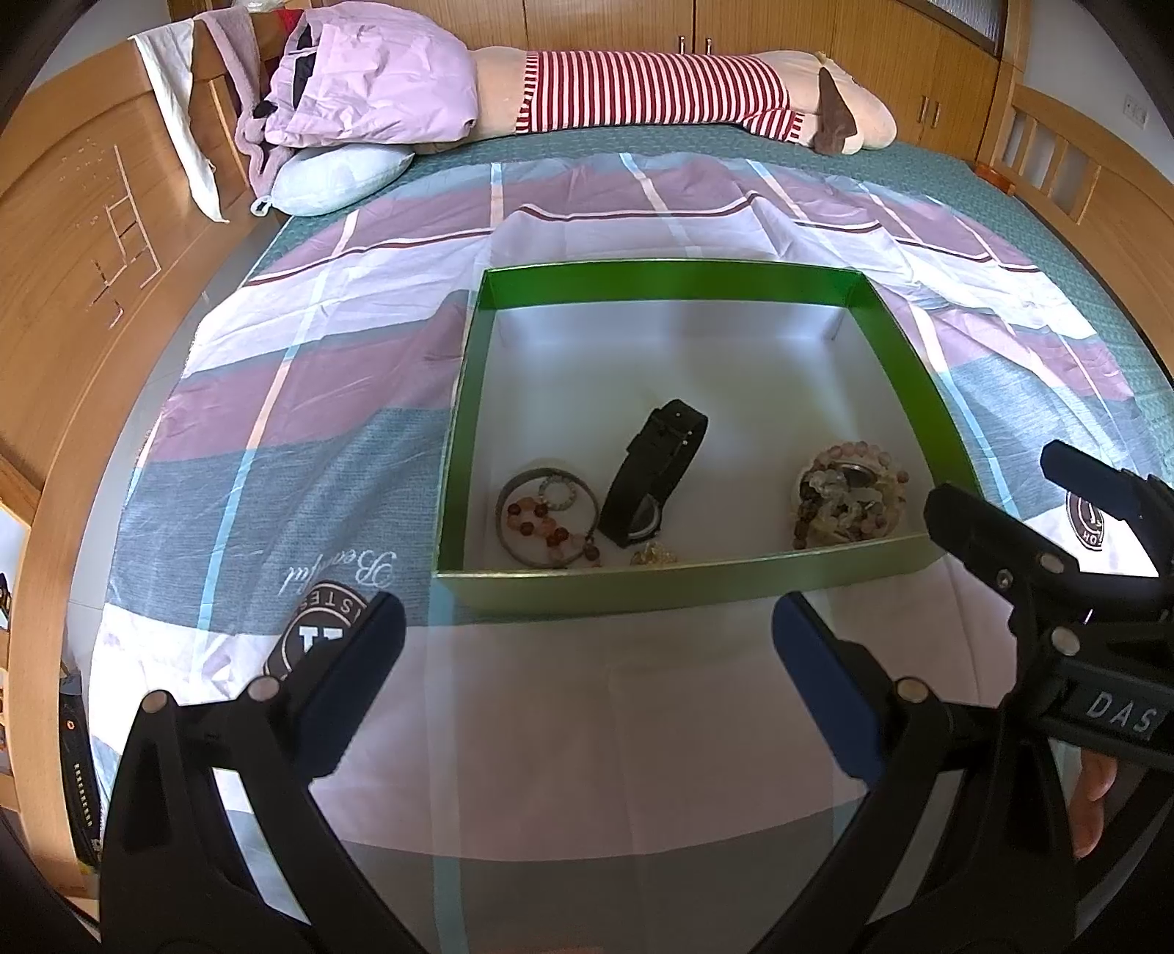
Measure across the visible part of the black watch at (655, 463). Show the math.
Physical span: about 8.2 cm
Opposite edges: (617, 544), (684, 402)
Span in the image = sqrt((684 - 617)^2 + (544 - 402)^2) = 157 px
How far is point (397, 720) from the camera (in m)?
0.20
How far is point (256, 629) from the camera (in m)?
0.22
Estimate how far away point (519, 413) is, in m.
0.30
